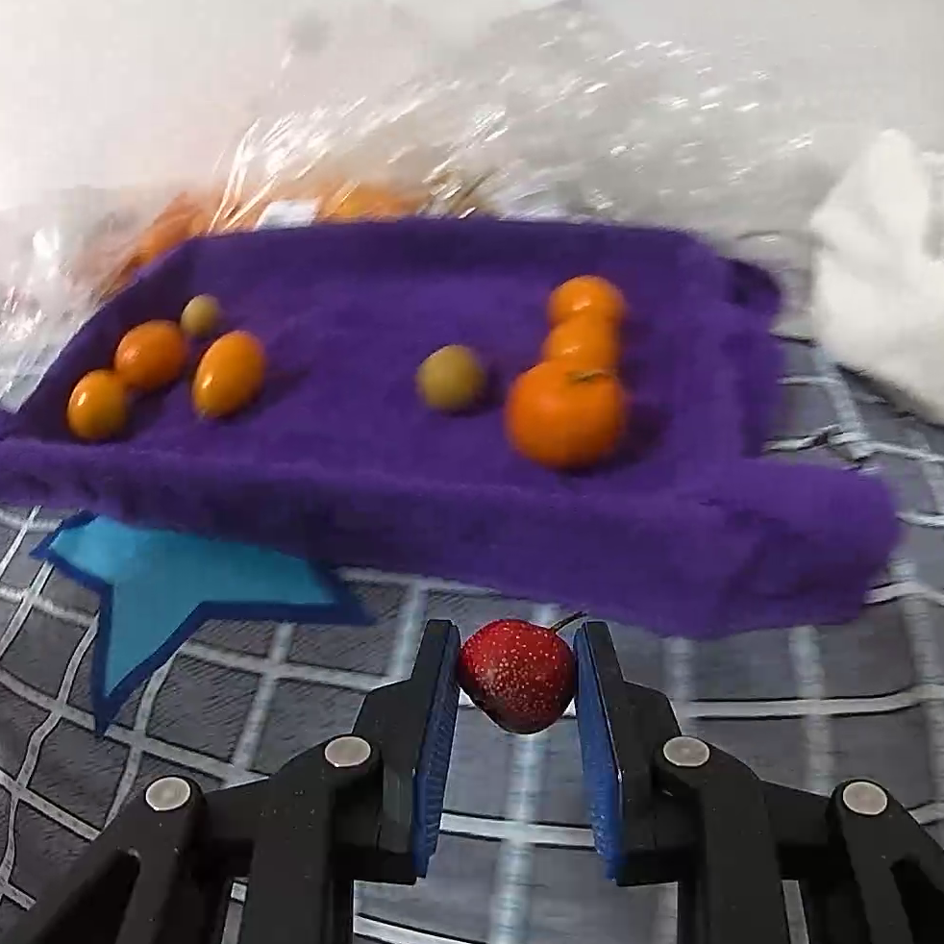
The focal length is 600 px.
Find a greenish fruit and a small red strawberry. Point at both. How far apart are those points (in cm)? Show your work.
Greenish fruit: pixel (453, 379), depth ≈ 23.6 cm
Small red strawberry: pixel (517, 674), depth ≈ 10.6 cm
Difference in the image plane ≈ 8.2 cm
Depth difference = 23.6 - 10.6 = 13.0 cm
Total distance = √(difference in the image plane² + depth difference²) = √(8.2² + 13.0²) = 15.4 cm
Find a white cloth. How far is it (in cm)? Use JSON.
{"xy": [929, 316], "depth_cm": 20.8}
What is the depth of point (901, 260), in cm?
22.0
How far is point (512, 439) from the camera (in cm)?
23.5
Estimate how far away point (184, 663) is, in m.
0.176
